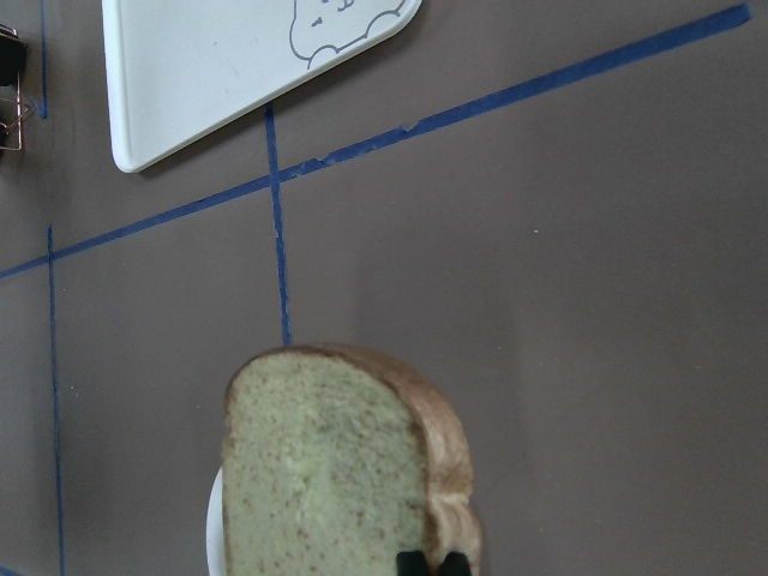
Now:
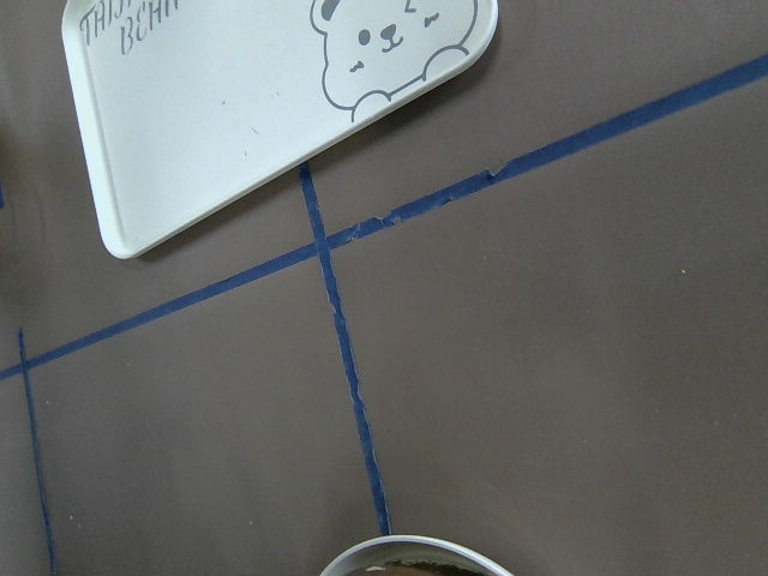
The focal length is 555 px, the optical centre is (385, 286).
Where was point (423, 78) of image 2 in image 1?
[365, 38]
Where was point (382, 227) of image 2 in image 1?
[320, 167]
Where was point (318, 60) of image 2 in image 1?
[289, 13]
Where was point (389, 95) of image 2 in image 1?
[337, 50]
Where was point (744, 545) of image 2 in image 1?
[544, 466]
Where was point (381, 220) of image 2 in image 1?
[320, 161]
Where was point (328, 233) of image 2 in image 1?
[280, 168]
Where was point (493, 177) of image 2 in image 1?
[407, 132]
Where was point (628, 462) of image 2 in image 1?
[471, 387]
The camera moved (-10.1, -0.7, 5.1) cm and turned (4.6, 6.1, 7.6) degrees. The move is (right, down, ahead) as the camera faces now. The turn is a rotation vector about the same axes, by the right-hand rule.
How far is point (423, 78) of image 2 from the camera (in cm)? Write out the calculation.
Match in image 1: (365, 38)
Lens distortion: small
Without the rotation = (365, 38) rotated by (-4.6, -6.1, -7.6) degrees = (278, 95)
Parallax in x = 278 - 423 = -145 px
Pixels from centre = 278 - 385 = -107 px
Depth = (focal length · move right - pixels from centre · move ahead) / parallax = (555 · (-10.1) - (-107) · 5.1) / (-145) = (-5605.5 - (-545.7)) / (-145) = -5059.8 / (-145) = 34.9 cm
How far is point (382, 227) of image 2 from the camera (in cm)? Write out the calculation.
Match in image 1: (320, 167)
Lens distortion: small
Without the rotation = (320, 167) rotated by (-4.6, -6.1, -7.6) degrees = (248, 225)
Parallax in x = 248 - 382 = -134 px
Pixels from centre = 248 - 385 = -137 px
Depth = (focal length · move right - pixels from centre · move ahead) / parallax = (555 · (-10.1) - (-137) · 5.1) / (-134) = (-5605.5 - (-698.7)) / (-134) = -4906.8 / (-134) = 36.6 cm
